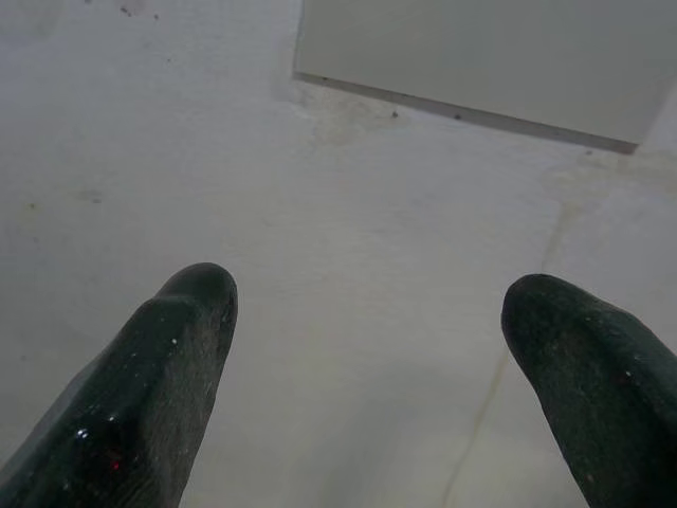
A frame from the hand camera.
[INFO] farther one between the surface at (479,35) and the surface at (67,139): the surface at (67,139)
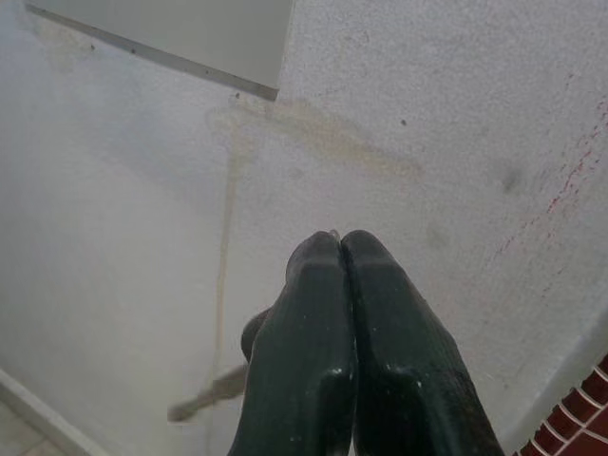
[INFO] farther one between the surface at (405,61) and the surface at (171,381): the surface at (171,381)
